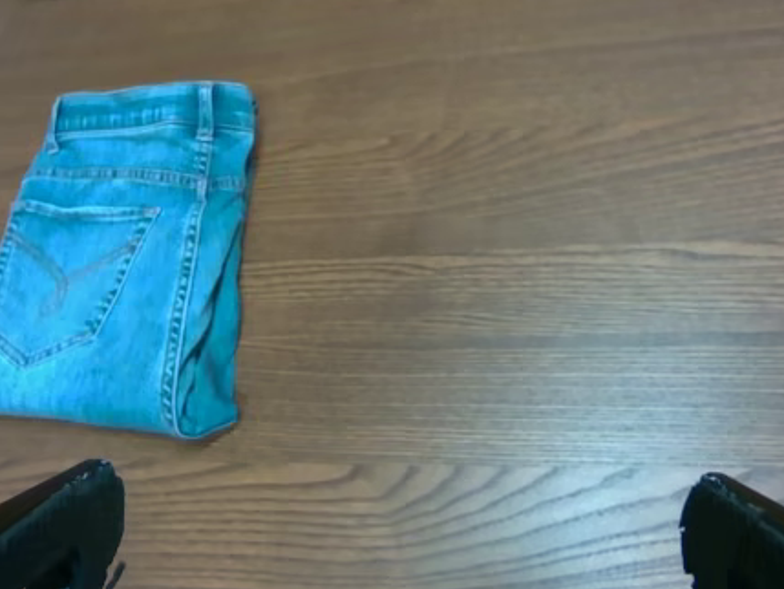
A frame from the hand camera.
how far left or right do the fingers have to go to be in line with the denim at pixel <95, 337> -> Left by 0.234 m
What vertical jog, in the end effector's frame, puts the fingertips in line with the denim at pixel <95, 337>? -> Down by 0.158 m
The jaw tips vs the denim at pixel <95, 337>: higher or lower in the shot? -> Lower
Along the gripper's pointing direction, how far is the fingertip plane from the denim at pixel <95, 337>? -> Approximately 0.309 m
